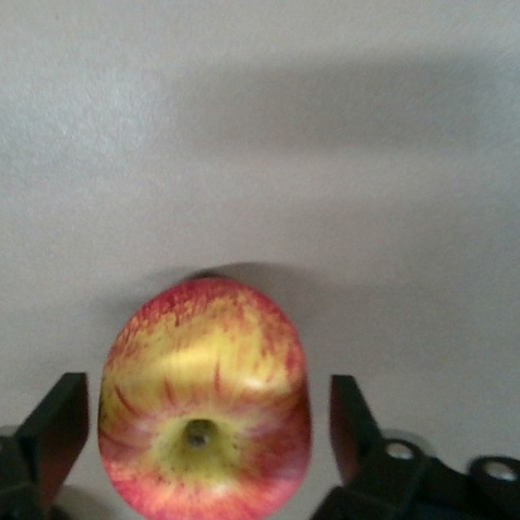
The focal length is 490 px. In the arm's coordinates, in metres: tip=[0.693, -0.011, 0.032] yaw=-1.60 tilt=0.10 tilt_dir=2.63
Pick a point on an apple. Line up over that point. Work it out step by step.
Apple: at (205, 400)
Going straight down, the gripper lands at: (208, 407)
Offset right in the picture ≈ 0.003 m
Offset up in the picture ≈ 0.019 m
Picture right, in the arm's axes = (cos(yaw), sin(yaw)) = (cos(-1.60), sin(-1.60)) = (-0.029, -1.000)
Picture up, in the arm's axes = (-sin(yaw), cos(yaw)) = (1.000, -0.029)
Move = offset right * picture right + offset up * picture up = 0.003 * (-0.029, -1.000) + 0.019 * (1.000, -0.029) = (0.019, -0.004) m
New position = tip + move = (0.693, -0.011) + (0.019, -0.004) = (0.712, -0.015) m
Distance to move = sqrt(0.019^2 + (-0.004)^2) = 0.019 m
Lined up to begin with (within 0.02 m)? 0.019 < 0.02, so yes
